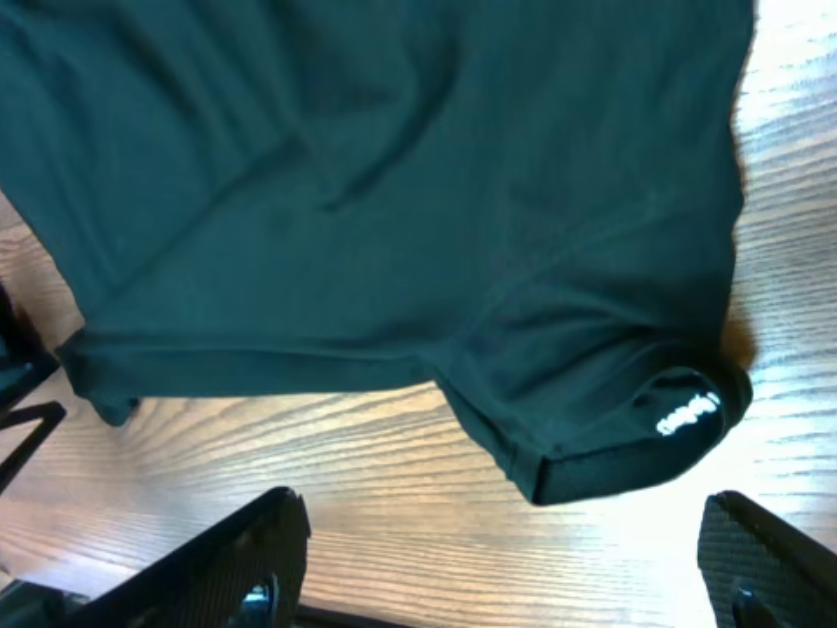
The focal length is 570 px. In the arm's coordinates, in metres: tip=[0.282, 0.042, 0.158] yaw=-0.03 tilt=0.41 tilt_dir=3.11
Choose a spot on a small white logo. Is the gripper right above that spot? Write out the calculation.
Small white logo: pixel (703, 403)
Going straight down, the gripper lands at: (663, 245)
Offset right in the picture: about 0.027 m
Offset up in the picture: about -0.058 m
Picture right, in the arm's axes = (cos(yaw), sin(yaw)) = (cos(-0.03), sin(-0.03)) = (1.000, -0.030)
Picture up, in the arm's axes = (-sin(yaw), cos(yaw)) = (0.030, 1.000)
Move = offset right * picture right + offset up * picture up = 0.027 * (1.000, -0.030) + (-0.058) * (0.030, 1.000) = (0.025, -0.059) m
Goal = tip + move = (0.282, 0.042) + (0.025, -0.059) = (0.307, -0.017) m
Length of the move = sqrt(0.025^2 + (-0.059)^2) = 0.064 m
Lined up (within 0.02 m)? 0.064 >= 0.02, so no
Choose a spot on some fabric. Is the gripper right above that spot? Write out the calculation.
Fabric: pixel (361, 194)
Going straight down, the gripper lands at: (663, 245)
Offset right in the picture: about -0.150 m
Offset up in the picture: about 0.005 m
Picture right, in the arm's axes = (cos(yaw), sin(yaw)) = (cos(-0.03), sin(-0.03)) = (1.000, -0.030)
Picture up, in the arm's axes = (-sin(yaw), cos(yaw)) = (0.030, 1.000)
Move = offset right * picture right + offset up * picture up = -0.150 * (1.000, -0.030) + 0.005 * (0.030, 1.000) = (-0.150, 0.009) m
Goal = tip + move = (0.282, 0.042) + (-0.150, 0.009) = (0.132, 0.051) m
Length of the move = sqrt((-0.150)^2 + 0.009^2) = 0.150 m
Lined up (within 0.02 m)? 0.150 >= 0.02, so no
